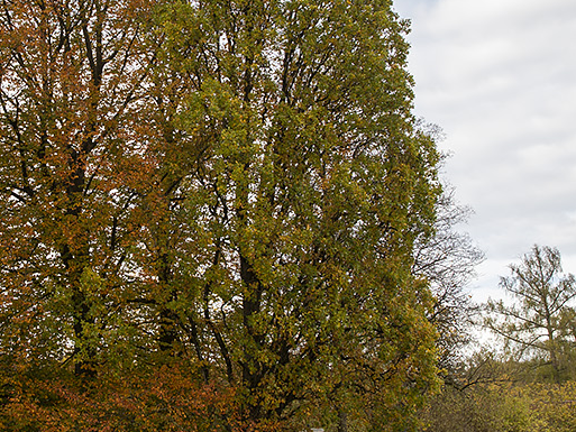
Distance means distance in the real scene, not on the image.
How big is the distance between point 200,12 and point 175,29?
65.1 inches

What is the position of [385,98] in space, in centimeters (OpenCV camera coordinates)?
(228, -290, 2154)

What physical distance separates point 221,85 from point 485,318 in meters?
25.4

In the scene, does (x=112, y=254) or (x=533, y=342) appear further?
(x=533, y=342)

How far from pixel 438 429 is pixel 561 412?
10.9m

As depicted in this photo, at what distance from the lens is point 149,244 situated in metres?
19.5

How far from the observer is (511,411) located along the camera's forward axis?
101ft

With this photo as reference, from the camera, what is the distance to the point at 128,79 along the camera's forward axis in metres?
21.5

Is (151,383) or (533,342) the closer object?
(151,383)

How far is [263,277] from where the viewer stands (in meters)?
19.3

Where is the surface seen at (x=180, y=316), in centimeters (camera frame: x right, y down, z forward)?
(-268, 249, 2083)

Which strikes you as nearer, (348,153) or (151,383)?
(151,383)

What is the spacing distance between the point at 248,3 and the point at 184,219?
19.0ft

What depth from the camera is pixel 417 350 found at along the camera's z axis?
20.0 m

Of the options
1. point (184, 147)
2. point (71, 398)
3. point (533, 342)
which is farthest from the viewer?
point (533, 342)

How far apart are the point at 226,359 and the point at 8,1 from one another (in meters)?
10.6

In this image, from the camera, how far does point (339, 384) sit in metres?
20.6

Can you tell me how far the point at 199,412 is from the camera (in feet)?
64.3

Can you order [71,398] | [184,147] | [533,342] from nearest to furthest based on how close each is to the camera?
1. [71,398]
2. [184,147]
3. [533,342]

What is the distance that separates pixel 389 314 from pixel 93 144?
8.12 m

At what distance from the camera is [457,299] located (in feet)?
109

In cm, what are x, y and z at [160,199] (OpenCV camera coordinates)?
(-307, -40, 2006)

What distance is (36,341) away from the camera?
1863 cm
